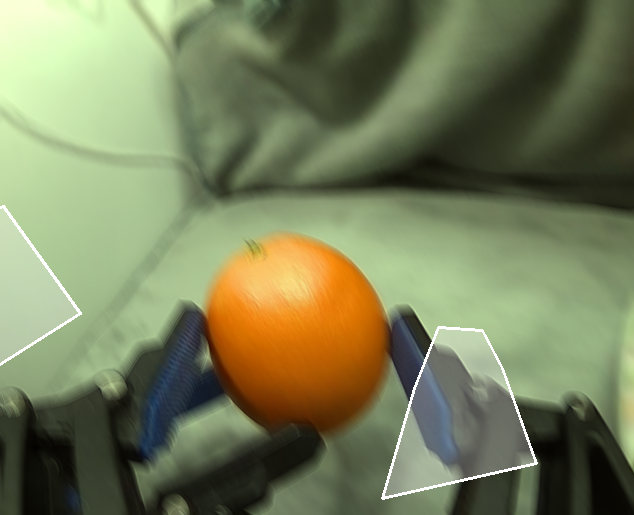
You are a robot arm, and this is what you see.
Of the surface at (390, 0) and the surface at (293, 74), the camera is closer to the surface at (390, 0).
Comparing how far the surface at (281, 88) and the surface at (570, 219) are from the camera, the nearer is the surface at (570, 219).
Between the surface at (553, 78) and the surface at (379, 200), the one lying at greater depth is the surface at (379, 200).
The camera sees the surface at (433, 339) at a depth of 19.9 centimeters.
